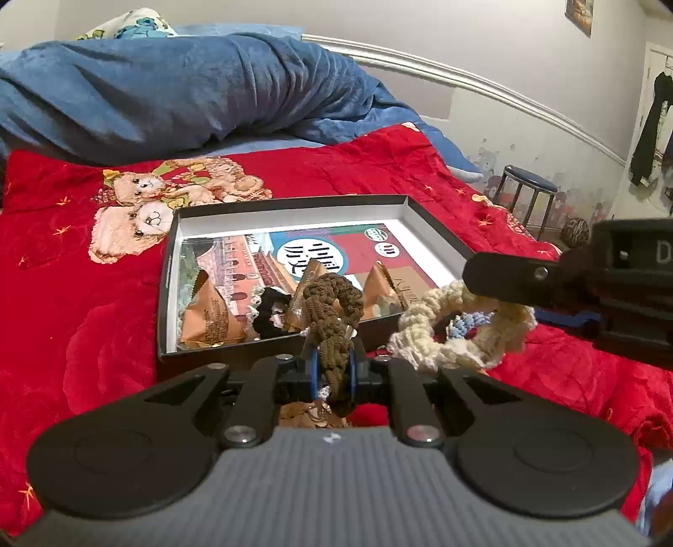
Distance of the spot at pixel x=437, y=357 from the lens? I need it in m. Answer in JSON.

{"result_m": 0.117}

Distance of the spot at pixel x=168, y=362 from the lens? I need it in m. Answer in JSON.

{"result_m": 0.185}

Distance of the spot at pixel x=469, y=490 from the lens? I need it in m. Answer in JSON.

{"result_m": 0.041}

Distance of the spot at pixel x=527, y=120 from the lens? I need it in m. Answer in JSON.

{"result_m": 1.370}

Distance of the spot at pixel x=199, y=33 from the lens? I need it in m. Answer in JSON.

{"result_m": 0.857}

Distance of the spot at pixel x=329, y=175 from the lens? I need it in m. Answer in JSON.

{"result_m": 0.572}

